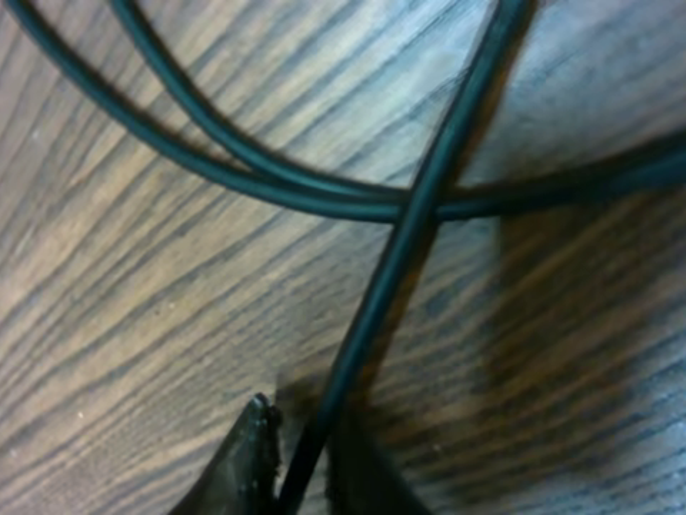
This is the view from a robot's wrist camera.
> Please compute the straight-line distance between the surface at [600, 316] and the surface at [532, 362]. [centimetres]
1.4 centimeters
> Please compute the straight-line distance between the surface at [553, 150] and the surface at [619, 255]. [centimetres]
2.0 centimeters
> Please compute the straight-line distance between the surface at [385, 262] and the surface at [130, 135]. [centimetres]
6.8 centimeters
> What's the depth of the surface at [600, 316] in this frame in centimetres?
8.0 centimeters
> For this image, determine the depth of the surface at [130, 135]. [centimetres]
10.6 centimeters
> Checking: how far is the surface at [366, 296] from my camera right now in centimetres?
8.9 centimeters
